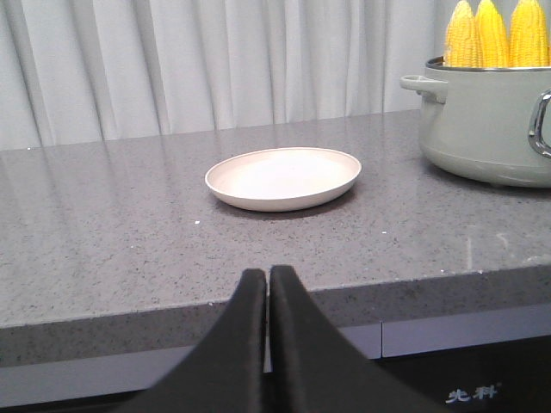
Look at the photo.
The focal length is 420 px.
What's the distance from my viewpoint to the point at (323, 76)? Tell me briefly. Relative to the camera, the point at (323, 76) sits at a depth of 0.93 m.
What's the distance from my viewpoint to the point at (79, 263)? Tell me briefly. Relative to the camera, the point at (79, 263) sits at a depth of 0.42 m.
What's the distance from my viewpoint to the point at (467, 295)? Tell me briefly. Relative to the camera, the point at (467, 295) sits at a depth of 0.36 m.
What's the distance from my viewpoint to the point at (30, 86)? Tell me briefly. Relative to the camera, the point at (30, 86) sits at a depth of 0.91 m.
